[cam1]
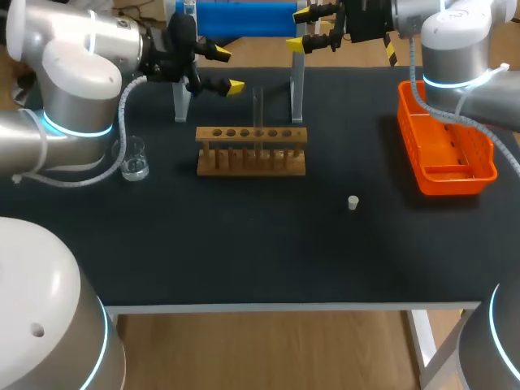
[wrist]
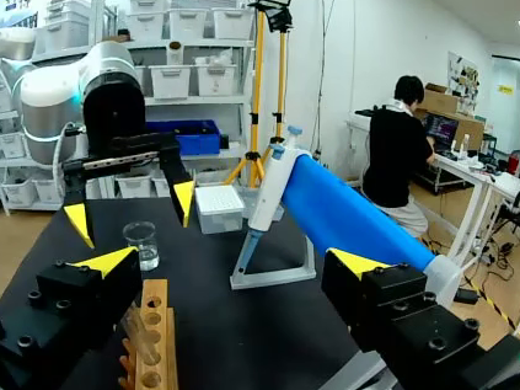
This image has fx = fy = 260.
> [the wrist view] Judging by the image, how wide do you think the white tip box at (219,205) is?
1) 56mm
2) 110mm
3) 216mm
2) 110mm
